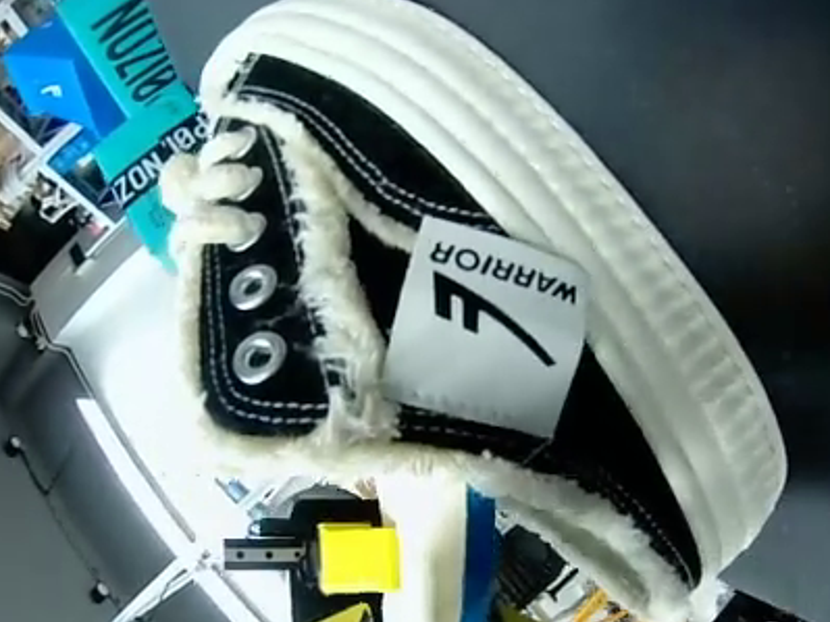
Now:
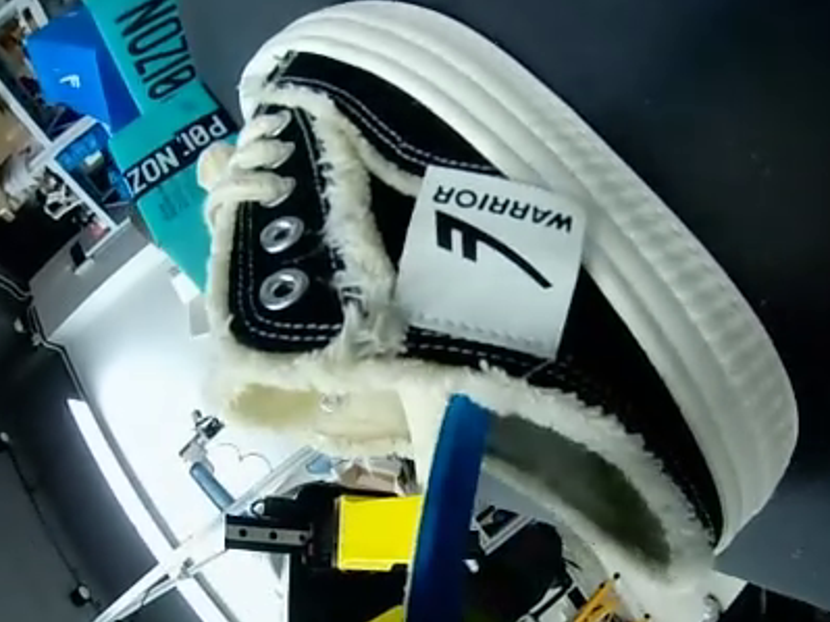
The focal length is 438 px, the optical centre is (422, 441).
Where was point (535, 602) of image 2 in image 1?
[551, 580]
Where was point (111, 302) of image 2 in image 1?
[114, 301]
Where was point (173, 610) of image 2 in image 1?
[193, 603]
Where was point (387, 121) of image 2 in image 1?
[365, 150]
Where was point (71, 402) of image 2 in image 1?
[80, 402]
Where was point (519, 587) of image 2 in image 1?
[533, 572]
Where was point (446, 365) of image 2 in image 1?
[443, 450]
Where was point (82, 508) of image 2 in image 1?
[97, 507]
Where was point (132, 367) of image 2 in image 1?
[139, 364]
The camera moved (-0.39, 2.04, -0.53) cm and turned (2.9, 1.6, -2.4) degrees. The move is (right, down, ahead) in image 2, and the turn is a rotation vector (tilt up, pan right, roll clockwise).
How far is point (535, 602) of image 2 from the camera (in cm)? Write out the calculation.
In image 1: (551, 580)
Lens distortion: too large to triangulate
Estimated depth ≈ 194.0 cm
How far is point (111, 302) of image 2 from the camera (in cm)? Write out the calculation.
In image 1: (114, 301)
Lens distortion: too large to triangulate
Estimated depth ≈ 285.1 cm
